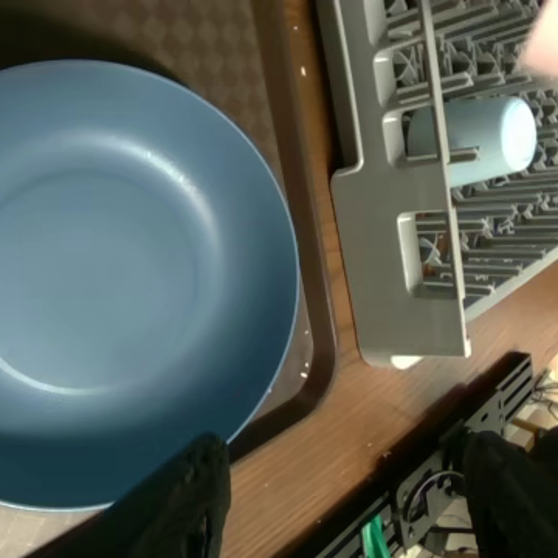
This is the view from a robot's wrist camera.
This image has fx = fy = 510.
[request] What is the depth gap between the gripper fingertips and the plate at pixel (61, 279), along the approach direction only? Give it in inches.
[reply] about 6.1 inches
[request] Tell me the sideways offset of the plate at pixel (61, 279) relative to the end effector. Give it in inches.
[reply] left 5.6 inches
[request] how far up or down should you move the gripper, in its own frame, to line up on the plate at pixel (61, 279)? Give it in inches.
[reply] down 1.5 inches
